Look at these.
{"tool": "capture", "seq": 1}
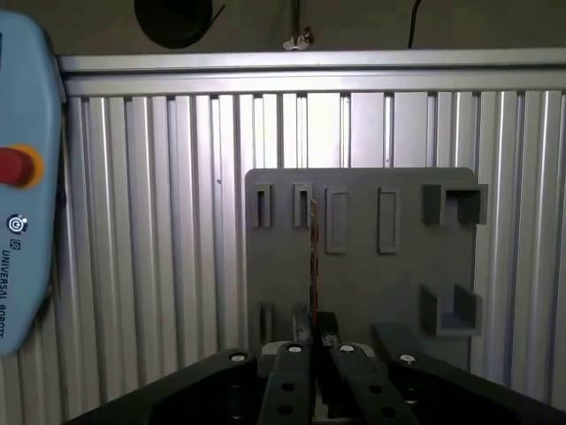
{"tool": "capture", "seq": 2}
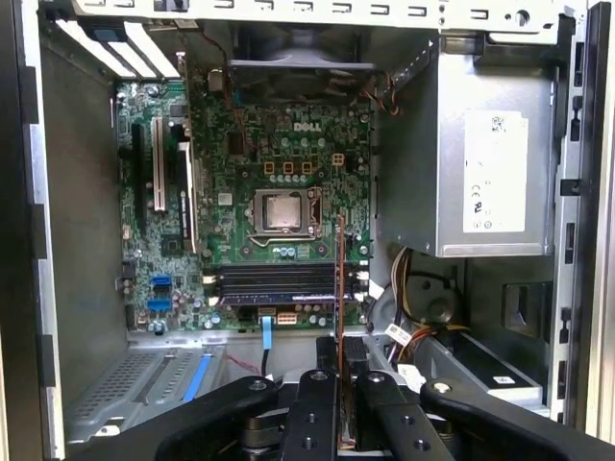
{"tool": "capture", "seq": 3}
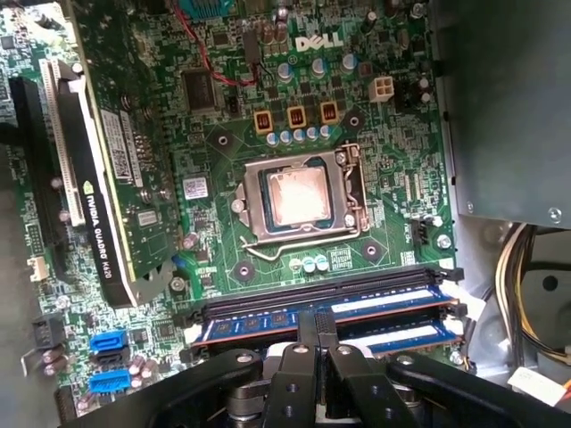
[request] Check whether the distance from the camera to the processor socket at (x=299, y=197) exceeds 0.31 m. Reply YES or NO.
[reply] NO.
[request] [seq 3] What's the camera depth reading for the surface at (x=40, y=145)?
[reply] 0.185 m.
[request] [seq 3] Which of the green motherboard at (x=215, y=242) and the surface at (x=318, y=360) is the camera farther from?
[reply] The green motherboard at (x=215, y=242).
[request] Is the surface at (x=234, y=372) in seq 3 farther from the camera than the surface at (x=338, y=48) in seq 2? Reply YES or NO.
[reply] NO.
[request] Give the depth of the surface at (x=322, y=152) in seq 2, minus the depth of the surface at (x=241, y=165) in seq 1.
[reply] 0.053 m.
